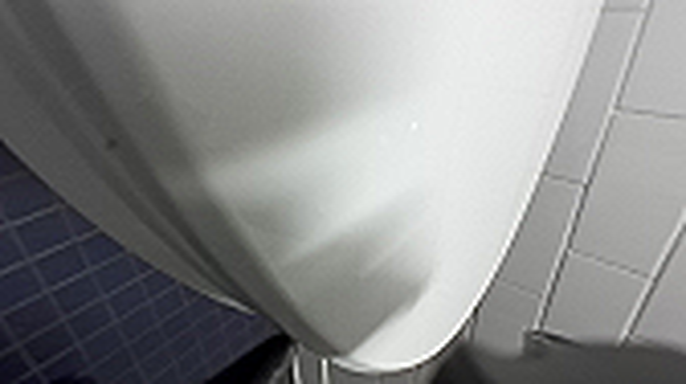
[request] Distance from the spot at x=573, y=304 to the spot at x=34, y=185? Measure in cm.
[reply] Around 64.6 cm.
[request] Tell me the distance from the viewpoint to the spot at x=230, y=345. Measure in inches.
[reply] The depth is 29.7 in.
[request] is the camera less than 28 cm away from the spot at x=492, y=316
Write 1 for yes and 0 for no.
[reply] 0
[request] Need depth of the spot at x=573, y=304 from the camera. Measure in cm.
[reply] I'd say 43.3 cm.
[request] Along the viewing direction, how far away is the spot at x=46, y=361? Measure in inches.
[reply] The camera is 19.1 in from the spot at x=46, y=361.
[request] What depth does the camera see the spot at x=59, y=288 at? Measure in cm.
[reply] Roughly 47.2 cm.
